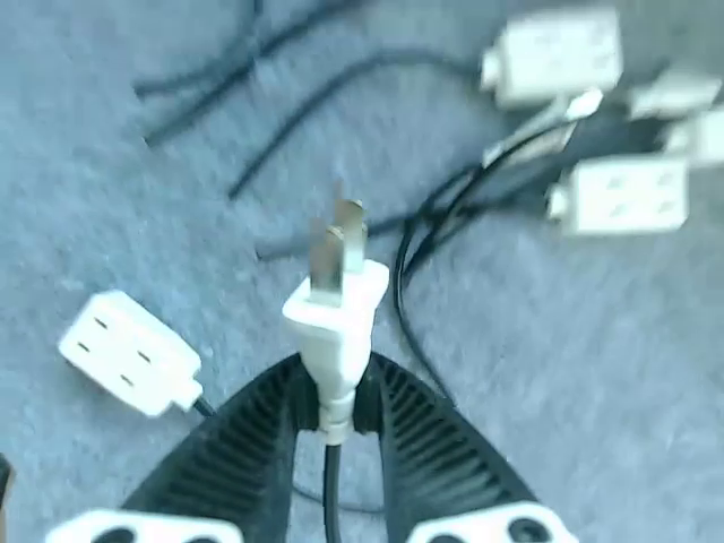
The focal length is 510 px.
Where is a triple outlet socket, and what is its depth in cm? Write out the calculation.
Pixel: (128, 354)
Edges: (78, 314), (195, 401)
Size in the image = sqrt((195 - 78)^2 + (401 - 314)^2) = 146 px
True size: about 5.8 cm
Depth = focal length * true size / size in the image = 510 * 5.8 / 146 = 20.3 cm
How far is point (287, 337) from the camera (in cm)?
22.8
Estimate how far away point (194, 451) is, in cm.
9.0
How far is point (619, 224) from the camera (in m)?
0.219
